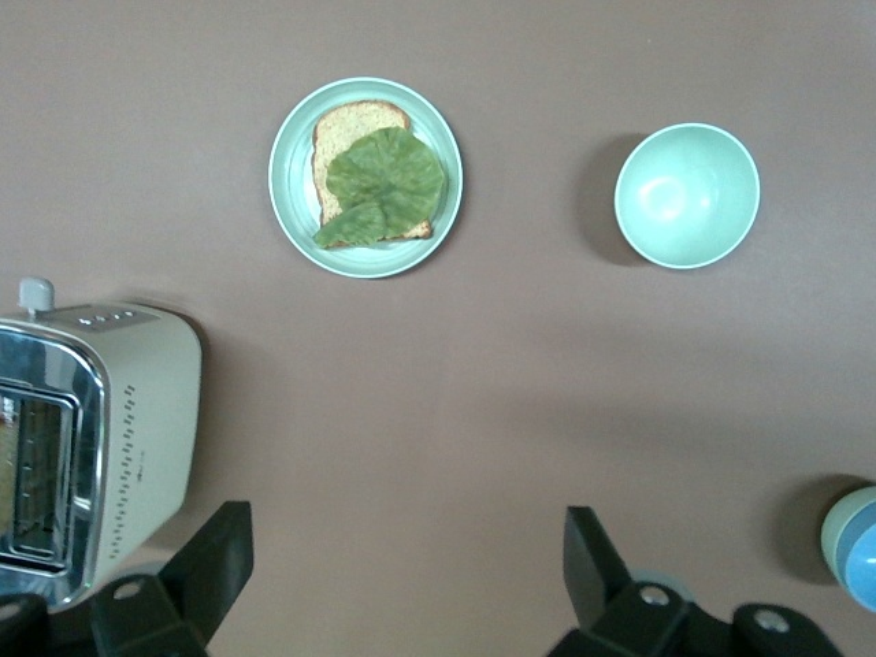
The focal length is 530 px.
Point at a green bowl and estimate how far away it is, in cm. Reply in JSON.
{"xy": [689, 184], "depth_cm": 53.6}
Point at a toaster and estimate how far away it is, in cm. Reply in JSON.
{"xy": [101, 377], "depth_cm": 42.8}
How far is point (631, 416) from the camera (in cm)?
58.7
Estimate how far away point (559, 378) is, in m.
0.584
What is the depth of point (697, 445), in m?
0.589
